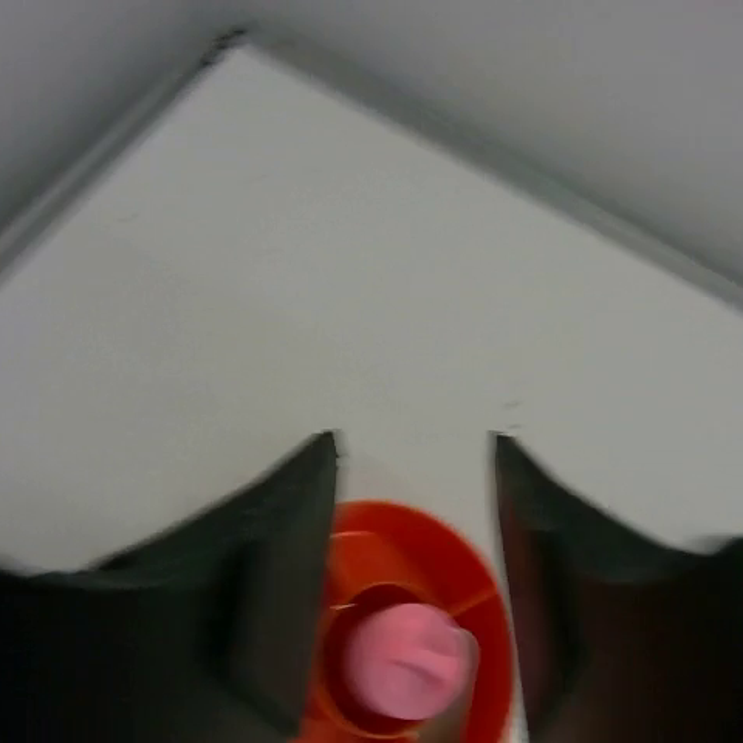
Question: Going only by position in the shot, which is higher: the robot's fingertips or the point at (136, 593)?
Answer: The robot's fingertips.

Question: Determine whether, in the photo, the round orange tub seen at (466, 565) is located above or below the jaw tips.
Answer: Below.

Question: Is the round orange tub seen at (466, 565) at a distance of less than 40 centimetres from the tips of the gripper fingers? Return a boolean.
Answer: true

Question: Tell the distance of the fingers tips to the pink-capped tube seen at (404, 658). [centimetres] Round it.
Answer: Approximately 12 centimetres.

